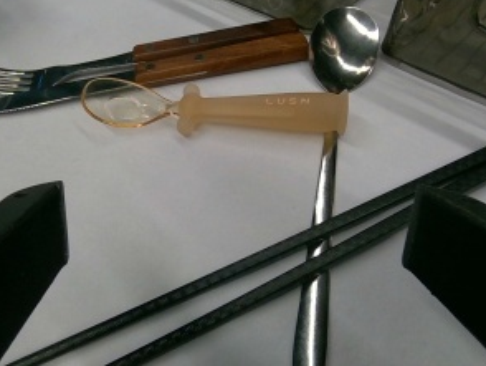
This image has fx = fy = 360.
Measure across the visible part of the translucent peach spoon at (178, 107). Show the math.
Actual size ≈ 13.8 cm
Opposite edges: (81, 102), (346, 118)
Size in the image = √((346 - 81)² + (118 - 102)²) = 265 px
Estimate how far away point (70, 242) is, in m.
0.149
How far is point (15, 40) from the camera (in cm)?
25.4
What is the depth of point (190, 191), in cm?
15.8
